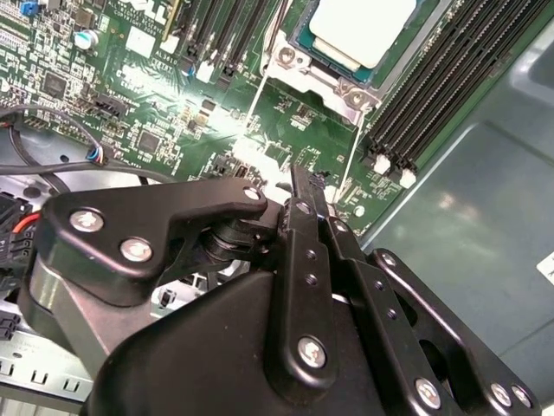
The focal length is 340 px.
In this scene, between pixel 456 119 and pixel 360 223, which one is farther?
pixel 360 223

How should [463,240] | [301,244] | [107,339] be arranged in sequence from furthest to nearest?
[463,240]
[301,244]
[107,339]

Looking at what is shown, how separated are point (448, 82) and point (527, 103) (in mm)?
41

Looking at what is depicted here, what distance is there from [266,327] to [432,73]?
0.181m

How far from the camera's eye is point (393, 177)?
0.687 ft

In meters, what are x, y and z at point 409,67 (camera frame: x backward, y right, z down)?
(-0.191, 0.075, -0.078)

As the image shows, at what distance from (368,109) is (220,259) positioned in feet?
0.449

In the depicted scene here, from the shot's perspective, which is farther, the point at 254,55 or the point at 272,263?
the point at 254,55

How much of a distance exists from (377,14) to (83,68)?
16.1 cm

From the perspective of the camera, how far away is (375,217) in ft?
0.812

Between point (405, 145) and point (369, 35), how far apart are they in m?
0.071

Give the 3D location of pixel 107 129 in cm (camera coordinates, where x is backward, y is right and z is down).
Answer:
(-20.9, -10.3, -4.7)

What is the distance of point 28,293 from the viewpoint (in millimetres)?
73

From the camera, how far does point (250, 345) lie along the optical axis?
2.59 inches

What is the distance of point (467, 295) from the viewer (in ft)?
0.524

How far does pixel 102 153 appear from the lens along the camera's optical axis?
0.198m

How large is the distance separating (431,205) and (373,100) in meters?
0.073

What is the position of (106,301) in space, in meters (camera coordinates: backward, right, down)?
(-0.066, -0.033, 0.019)

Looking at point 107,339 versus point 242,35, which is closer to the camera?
point 107,339

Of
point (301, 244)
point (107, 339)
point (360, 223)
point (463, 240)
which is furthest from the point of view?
point (360, 223)

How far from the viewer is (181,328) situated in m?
0.062

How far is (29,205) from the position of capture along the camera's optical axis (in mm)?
186

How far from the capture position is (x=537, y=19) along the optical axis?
17.9 centimetres
